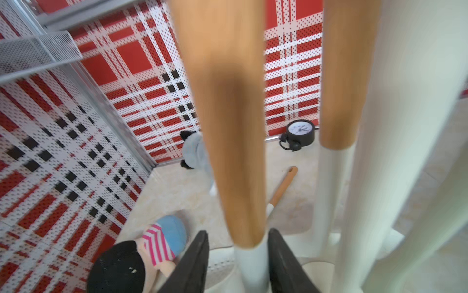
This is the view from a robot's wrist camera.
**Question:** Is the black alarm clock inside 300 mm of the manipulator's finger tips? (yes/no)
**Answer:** no

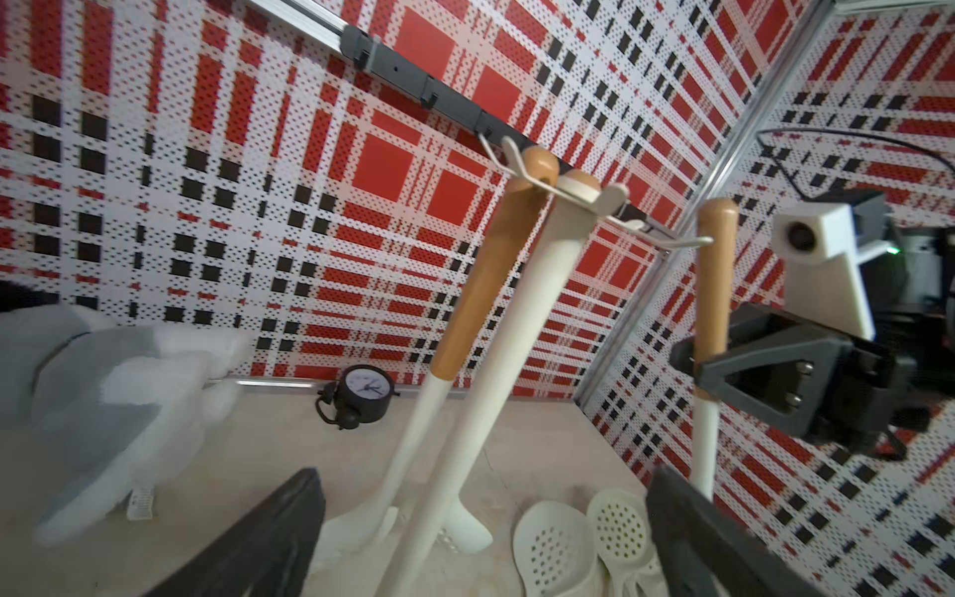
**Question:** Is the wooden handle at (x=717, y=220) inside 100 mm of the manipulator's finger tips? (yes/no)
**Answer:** no

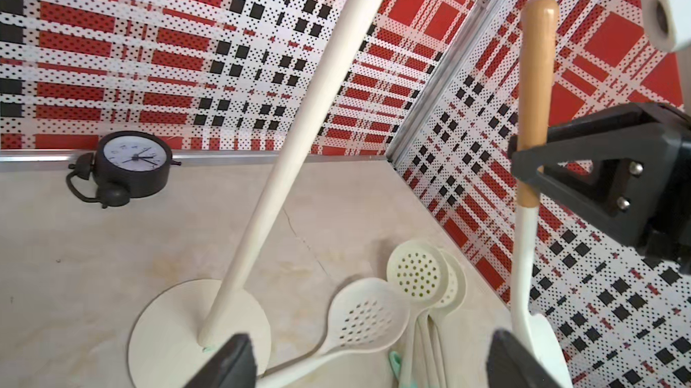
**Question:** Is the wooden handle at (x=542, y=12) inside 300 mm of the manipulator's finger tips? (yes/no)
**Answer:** yes

